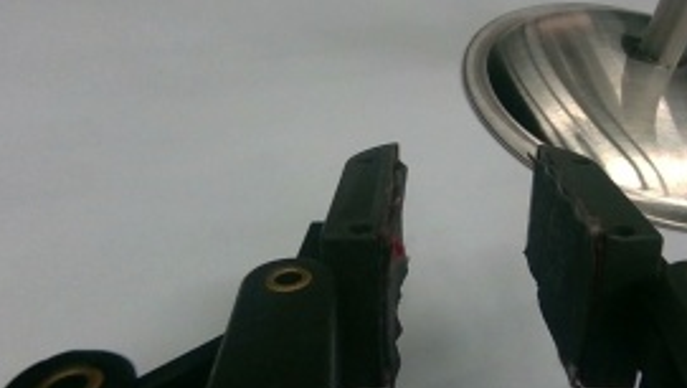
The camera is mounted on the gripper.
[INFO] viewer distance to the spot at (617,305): 7.1 cm
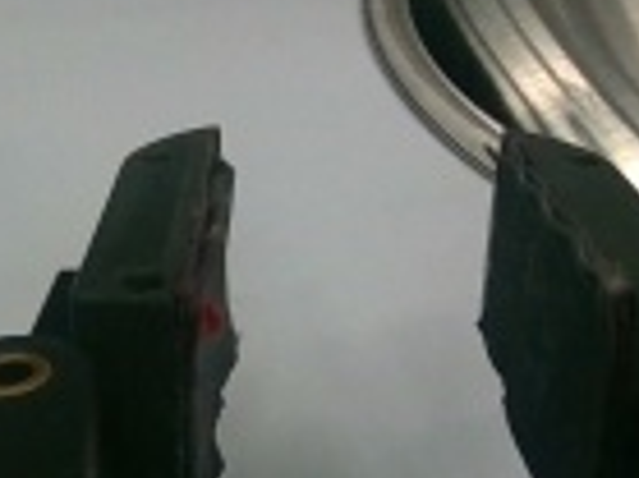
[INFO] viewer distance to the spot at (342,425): 14.7 cm
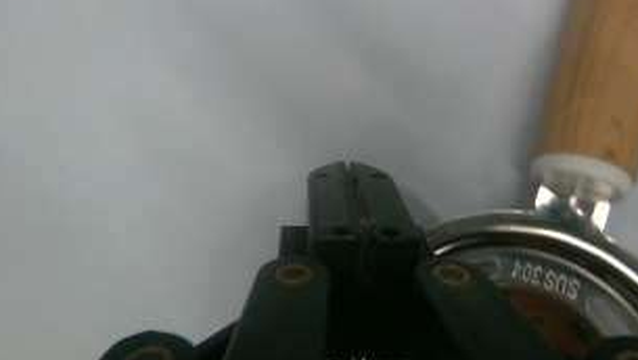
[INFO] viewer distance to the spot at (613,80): 11.5 cm
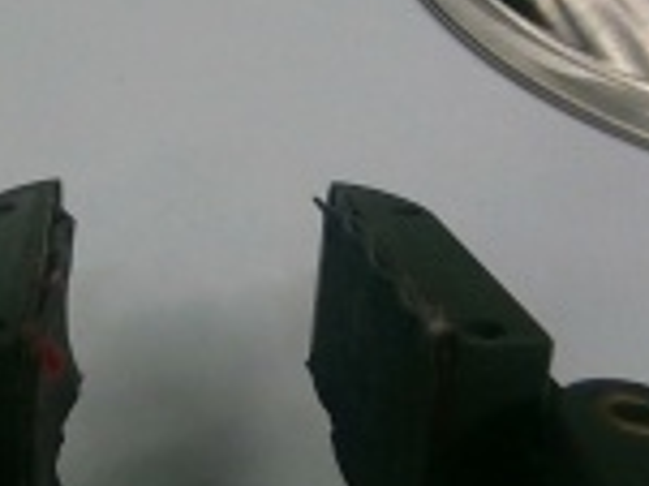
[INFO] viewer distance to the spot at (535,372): 7.5 cm
